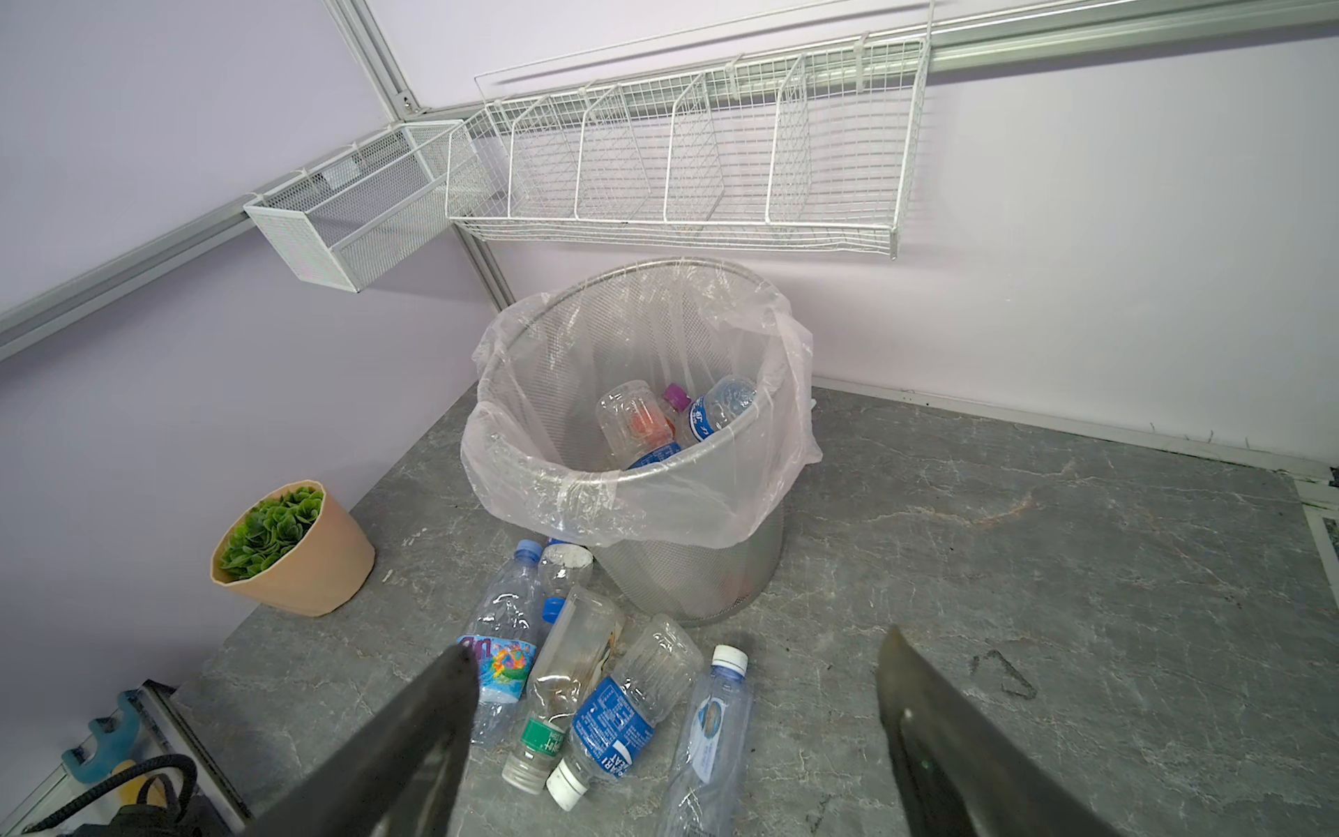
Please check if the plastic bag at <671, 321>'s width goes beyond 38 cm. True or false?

False

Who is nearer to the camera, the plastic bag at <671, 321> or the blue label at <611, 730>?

The blue label

